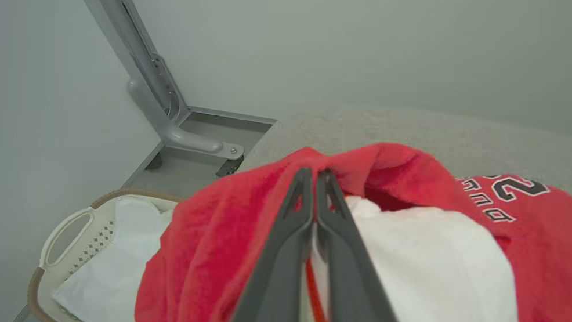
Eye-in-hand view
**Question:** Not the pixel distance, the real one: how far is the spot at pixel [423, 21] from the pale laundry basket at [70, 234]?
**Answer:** 703 mm

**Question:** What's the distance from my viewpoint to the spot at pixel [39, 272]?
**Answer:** 458 mm

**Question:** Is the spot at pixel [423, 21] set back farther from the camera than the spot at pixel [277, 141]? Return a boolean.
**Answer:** true

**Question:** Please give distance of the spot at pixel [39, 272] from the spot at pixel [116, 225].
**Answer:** 138 mm

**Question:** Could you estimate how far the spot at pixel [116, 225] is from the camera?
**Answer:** 573 mm

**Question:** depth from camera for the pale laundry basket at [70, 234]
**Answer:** 522 mm

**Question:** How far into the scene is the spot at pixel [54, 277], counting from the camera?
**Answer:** 480 mm

